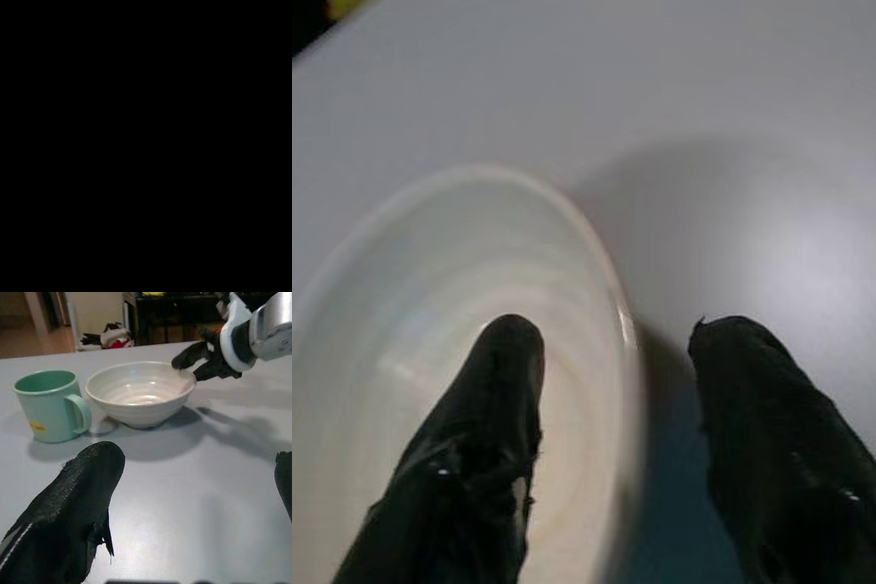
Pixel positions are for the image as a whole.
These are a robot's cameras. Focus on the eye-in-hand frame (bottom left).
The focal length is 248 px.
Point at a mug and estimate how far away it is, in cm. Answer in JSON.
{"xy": [50, 404], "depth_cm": 30.1}
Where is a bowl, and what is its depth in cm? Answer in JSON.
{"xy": [139, 392], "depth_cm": 41.0}
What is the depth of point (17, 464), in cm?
30.9
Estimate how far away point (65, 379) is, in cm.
35.2
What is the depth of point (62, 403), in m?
0.307
